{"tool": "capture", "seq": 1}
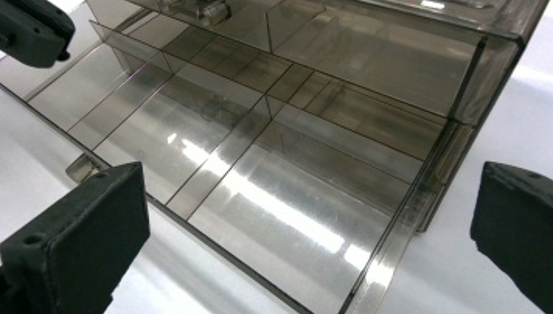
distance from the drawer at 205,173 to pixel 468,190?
5.5 inches
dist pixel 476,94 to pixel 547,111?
5.7 inches
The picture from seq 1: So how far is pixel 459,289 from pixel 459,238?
0.9 inches
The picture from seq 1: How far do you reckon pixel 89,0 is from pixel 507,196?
9.4 inches
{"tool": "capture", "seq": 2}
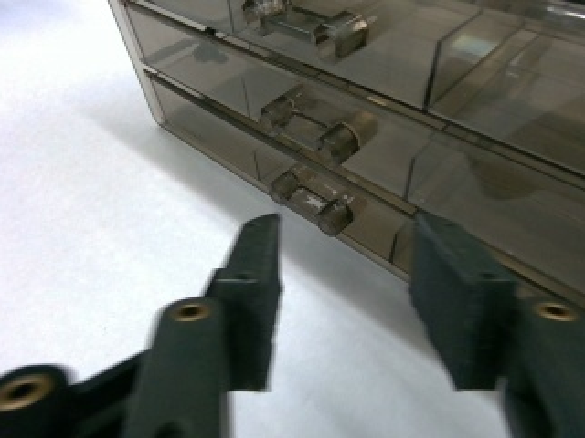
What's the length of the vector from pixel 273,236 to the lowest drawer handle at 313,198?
2.5 inches
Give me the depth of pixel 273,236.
3.6 inches
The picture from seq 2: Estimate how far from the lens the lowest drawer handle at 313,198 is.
6.0 inches
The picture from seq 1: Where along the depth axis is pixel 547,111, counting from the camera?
7.7 inches
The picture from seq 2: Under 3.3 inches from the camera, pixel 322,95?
no
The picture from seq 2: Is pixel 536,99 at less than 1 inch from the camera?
no
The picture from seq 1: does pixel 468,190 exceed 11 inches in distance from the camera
no
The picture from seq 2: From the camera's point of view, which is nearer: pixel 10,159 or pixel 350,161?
pixel 350,161
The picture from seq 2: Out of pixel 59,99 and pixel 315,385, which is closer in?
pixel 315,385
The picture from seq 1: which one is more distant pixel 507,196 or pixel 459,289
pixel 459,289
